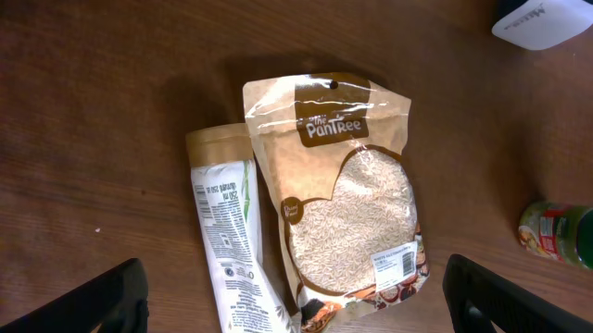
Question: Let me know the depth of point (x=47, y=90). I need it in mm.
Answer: ~220 mm

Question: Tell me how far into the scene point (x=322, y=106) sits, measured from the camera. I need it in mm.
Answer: ~269 mm

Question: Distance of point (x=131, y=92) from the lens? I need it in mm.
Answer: ~237 mm

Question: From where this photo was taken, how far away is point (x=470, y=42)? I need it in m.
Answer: ~0.344 m

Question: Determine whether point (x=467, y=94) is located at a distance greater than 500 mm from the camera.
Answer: no

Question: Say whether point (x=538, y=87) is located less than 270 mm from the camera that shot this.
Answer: no

